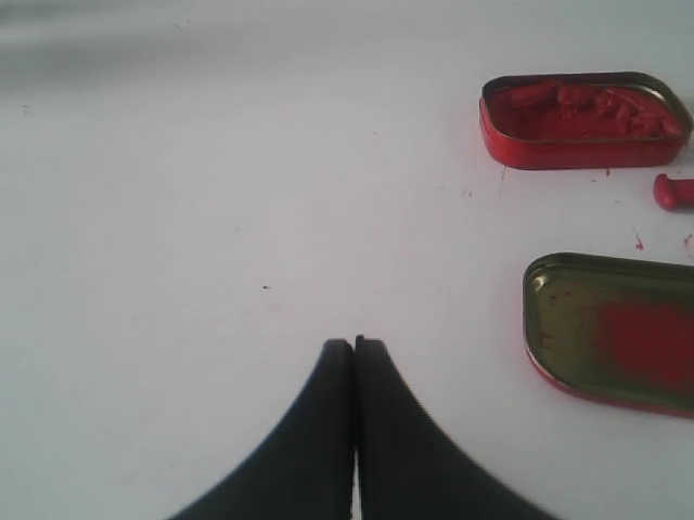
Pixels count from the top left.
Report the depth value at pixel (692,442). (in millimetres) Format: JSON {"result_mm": 223}
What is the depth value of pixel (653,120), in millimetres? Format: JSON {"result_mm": 365}
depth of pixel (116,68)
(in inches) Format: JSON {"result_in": 18.6}
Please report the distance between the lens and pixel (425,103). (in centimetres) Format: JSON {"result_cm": 41.4}
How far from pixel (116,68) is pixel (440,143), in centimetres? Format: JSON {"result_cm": 29.6}
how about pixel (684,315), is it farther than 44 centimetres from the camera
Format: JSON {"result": false}
